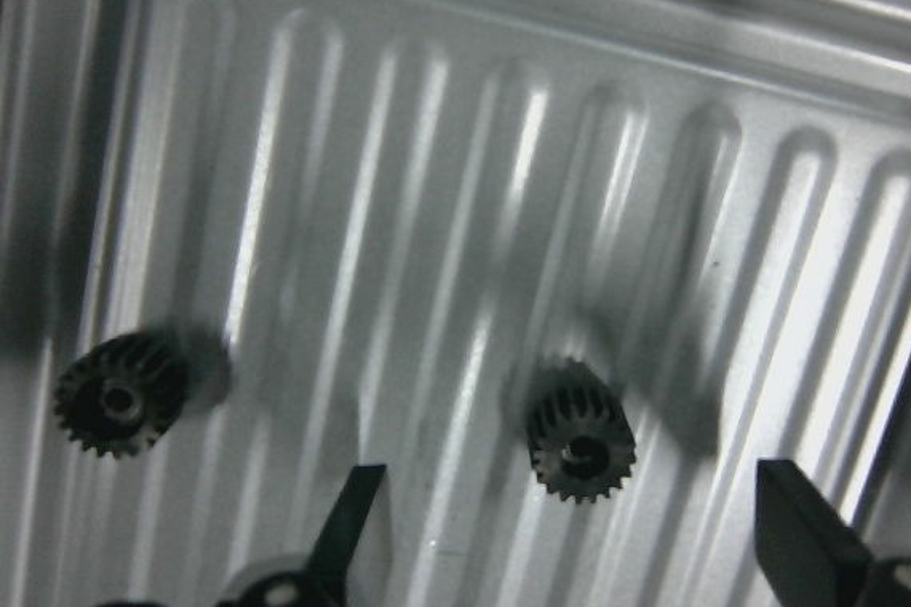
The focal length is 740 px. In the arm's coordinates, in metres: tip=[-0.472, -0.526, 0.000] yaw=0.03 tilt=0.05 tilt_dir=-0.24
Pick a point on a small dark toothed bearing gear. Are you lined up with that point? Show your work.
Small dark toothed bearing gear: at (122, 392)
Spot straight below the gripper: (569, 491)
Offset right in the picture ≈ -0.086 m
Offset up in the picture ≈ 0.031 m
Picture right, in the arm's axes = (cos(yaw), sin(yaw)) = (cos(0.03), sin(0.03)) = (1.000, 0.030)
Picture up, in the arm's axes = (-sin(yaw), cos(yaw)) = (-0.030, 1.000)
Move = offset right × picture right + offset up × picture up = -0.086 × (1.000, 0.030) + 0.031 × (-0.030, 1.000) = (-0.087, 0.028) m
Target = tip + move = (-0.472, -0.526) + (-0.087, 0.028) = (-0.559, -0.498) m
Length of the move = √((-0.087)² + 0.028²) = 0.091 m
Lined up (within 0.02 m)? 0.091 ≥ 0.02, so no
